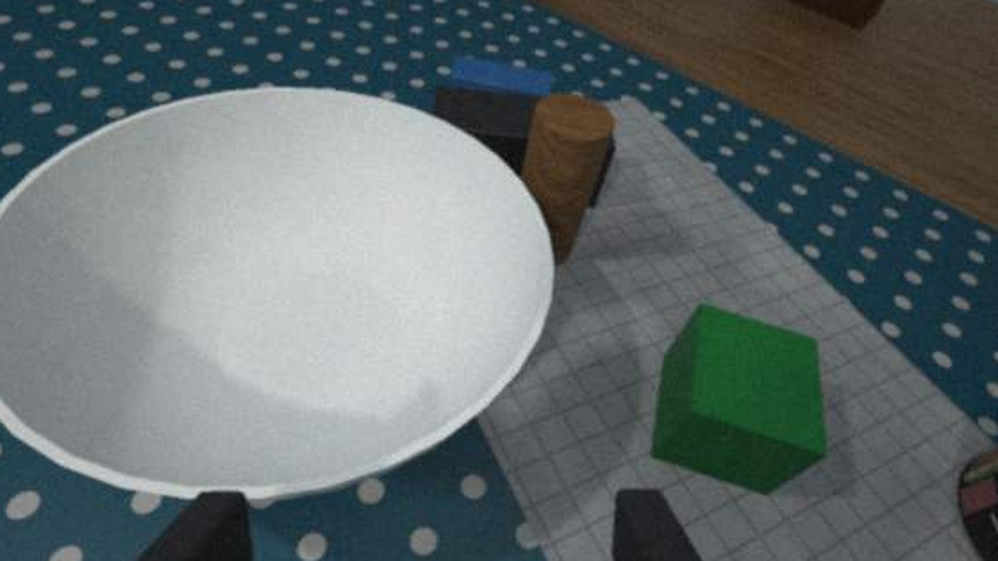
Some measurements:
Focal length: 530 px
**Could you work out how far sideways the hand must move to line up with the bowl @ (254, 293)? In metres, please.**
My estimate is 0.098 m left.

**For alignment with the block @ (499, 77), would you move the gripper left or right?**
Easy: right.

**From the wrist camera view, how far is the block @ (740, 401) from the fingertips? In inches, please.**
Looks like 5.7 in.

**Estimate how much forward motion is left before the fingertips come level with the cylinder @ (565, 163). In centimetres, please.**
15.8 cm.

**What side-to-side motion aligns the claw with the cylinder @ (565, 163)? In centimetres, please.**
Maybe 4.7 cm right.

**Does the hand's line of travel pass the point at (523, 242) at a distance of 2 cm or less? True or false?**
False

